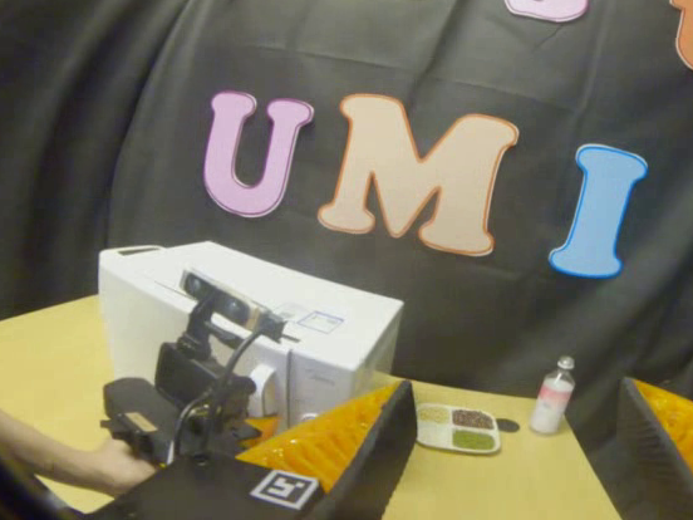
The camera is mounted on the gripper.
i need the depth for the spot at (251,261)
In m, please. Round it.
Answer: Its depth is about 0.79 m.
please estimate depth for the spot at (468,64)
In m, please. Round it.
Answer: 0.72 m or so.
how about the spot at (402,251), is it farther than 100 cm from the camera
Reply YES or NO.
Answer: NO.
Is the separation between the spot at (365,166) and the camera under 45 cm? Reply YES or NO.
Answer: NO.
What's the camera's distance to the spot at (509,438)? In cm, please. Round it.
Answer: The camera is 65 cm from the spot at (509,438).
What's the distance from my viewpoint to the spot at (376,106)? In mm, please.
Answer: Maybe 789 mm.
